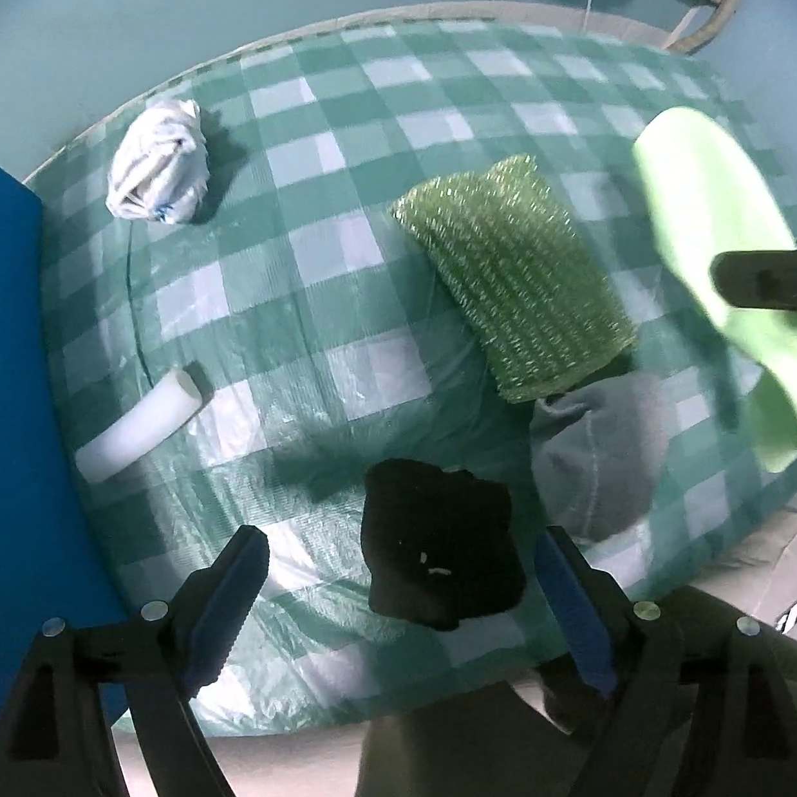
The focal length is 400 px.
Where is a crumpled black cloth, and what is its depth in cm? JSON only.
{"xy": [440, 545], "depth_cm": 10.6}
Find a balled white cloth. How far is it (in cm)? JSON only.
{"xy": [158, 158], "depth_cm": 10.9}
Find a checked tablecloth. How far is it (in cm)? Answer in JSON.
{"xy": [337, 258], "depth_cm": 15.7}
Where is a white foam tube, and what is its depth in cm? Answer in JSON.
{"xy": [140, 426], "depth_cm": 13.8}
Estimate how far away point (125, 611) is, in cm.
14.1
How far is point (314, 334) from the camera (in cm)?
15.6
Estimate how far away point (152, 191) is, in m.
0.12
